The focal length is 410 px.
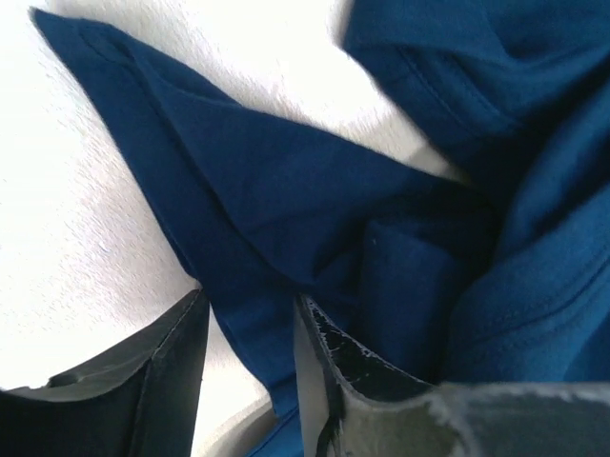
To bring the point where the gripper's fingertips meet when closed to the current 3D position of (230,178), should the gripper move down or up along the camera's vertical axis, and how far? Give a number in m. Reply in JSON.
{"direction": "up", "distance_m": 0.039}

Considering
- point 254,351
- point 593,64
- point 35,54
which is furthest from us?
point 254,351

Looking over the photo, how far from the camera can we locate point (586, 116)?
0.11 m

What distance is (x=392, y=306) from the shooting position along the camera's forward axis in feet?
0.40

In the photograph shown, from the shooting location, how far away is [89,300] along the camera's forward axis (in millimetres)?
133

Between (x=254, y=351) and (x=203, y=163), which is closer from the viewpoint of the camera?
(x=203, y=163)

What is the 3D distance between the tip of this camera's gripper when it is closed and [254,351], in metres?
0.03

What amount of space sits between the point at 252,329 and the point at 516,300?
9.2 centimetres

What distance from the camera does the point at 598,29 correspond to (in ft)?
0.44

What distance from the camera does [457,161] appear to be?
0.475 ft

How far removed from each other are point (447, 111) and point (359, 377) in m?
0.09

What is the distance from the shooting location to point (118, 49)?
95 millimetres

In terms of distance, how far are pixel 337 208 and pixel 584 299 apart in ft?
0.23

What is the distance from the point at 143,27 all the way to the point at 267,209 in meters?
0.06

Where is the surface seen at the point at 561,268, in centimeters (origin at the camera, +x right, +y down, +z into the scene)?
(6.3, 1.0, 10.6)

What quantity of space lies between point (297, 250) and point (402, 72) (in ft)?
0.21

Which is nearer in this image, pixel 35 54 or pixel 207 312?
pixel 35 54

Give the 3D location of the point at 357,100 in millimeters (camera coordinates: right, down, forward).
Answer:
(16, -39, 128)

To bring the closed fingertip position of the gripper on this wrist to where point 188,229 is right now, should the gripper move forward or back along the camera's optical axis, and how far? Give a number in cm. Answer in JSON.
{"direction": "back", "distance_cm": 2.0}

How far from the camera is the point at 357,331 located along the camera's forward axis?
0.14 metres

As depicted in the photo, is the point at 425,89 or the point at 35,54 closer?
the point at 35,54

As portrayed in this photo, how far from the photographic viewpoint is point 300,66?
0.382 ft

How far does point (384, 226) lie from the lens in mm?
126

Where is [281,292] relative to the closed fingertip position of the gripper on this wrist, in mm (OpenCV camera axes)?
(11, -2, 2)

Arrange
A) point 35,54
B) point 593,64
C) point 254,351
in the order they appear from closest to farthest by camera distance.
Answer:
point 35,54, point 593,64, point 254,351

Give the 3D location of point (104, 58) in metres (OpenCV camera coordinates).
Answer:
(-0.049, -0.041, 0.096)
